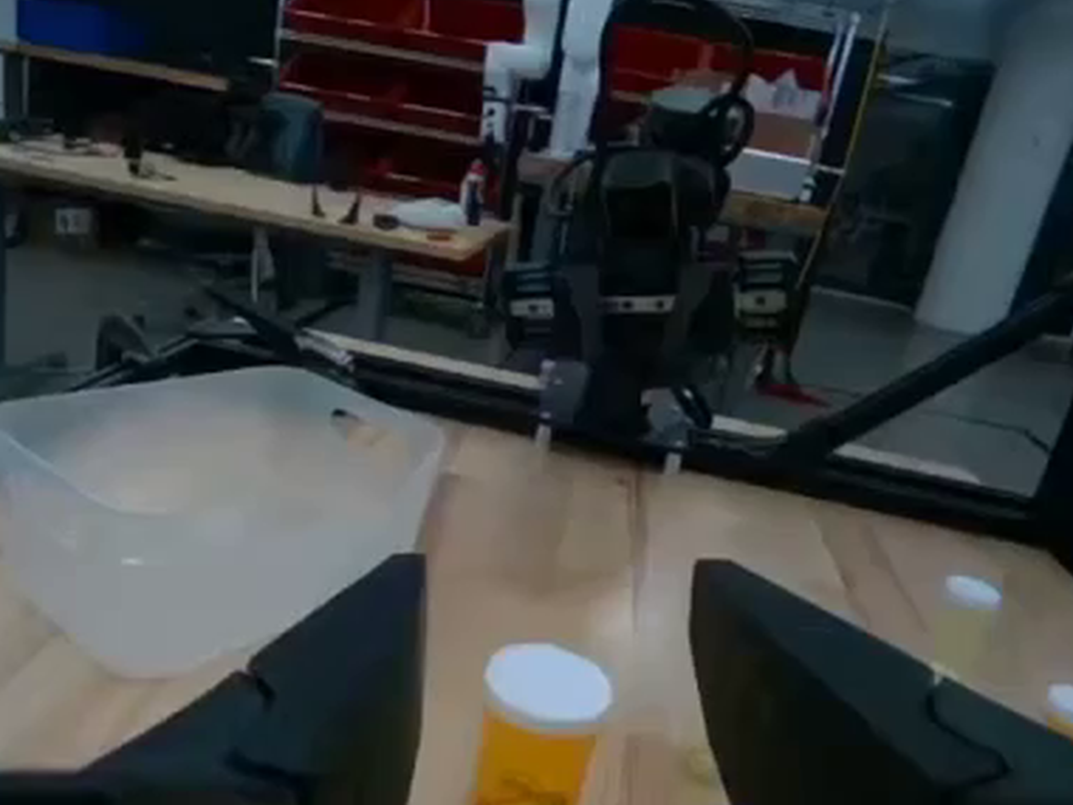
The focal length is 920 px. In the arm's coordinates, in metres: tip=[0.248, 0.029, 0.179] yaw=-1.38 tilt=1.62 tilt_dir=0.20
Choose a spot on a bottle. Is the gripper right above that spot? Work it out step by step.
Bottle: at (535, 752)
Going straight down, the gripper lands: below the image
Gap right in the image ~ 0.030 m
Gap up in the image ~ 0.169 m
Image right, in the arm's axes = (cos(yaw), sin(yaw)) = (cos(-1.38), sin(-1.38)) = (0.190, -0.982)
Image up, in the arm's axes = (-sin(yaw), cos(yaw)) = (0.982, 0.190)
Move = gap right * image right + gap up * image up = 0.030 * (0.190, -0.982) + 0.169 * (0.982, 0.190) = (0.172, 0.003) m
Goal = tip + move = (0.248, 0.029) + (0.172, 0.003) = (0.420, 0.032) m
Distance to move = sqrt(0.172**2 + 0.003**2) = 0.172 m
Lined up (within 0.02 m)? 0.172 >= 0.02, so no
